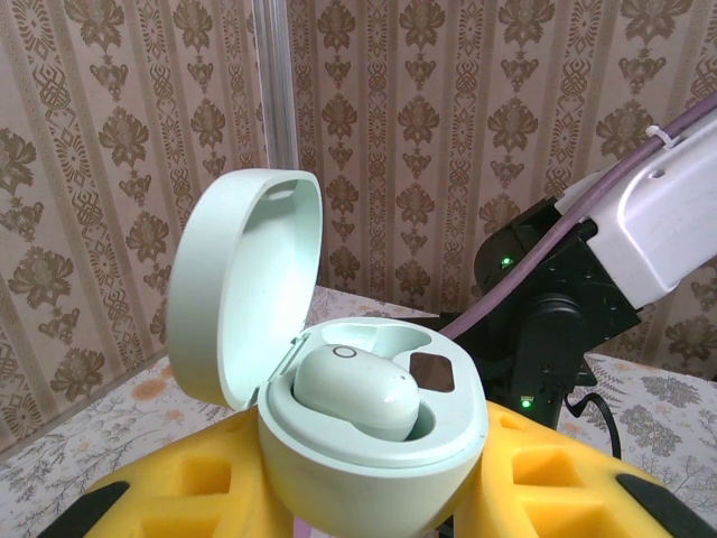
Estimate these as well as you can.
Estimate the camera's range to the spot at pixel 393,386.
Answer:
0.07 metres
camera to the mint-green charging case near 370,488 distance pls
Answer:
0.06 metres
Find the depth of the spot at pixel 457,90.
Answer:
0.63 metres
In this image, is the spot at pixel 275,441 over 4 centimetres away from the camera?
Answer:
yes
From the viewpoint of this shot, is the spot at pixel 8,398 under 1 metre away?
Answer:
yes
